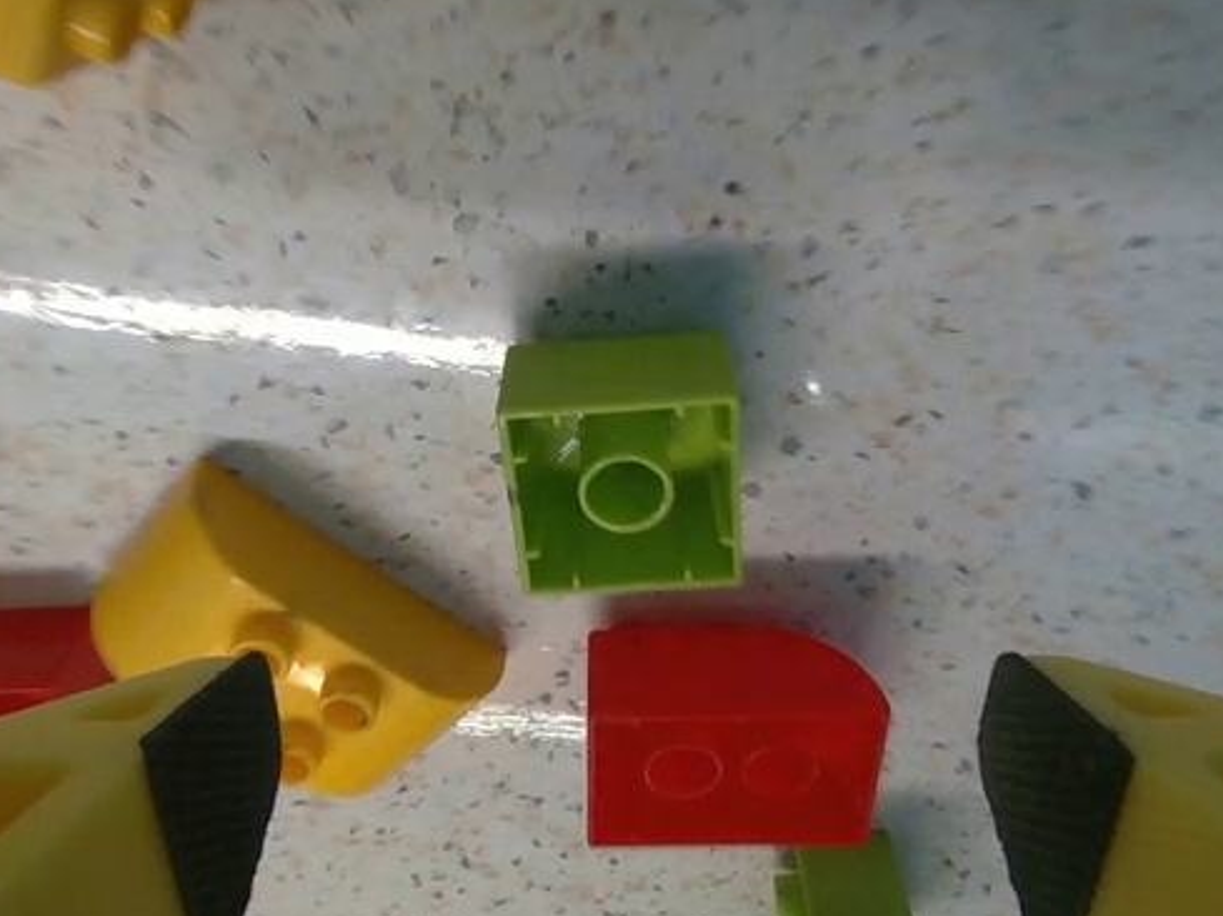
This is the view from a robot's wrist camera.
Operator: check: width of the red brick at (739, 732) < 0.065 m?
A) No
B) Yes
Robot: B)
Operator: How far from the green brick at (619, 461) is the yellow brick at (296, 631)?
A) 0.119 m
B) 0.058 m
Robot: B)
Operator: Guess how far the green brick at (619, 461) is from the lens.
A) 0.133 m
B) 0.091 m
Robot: A)
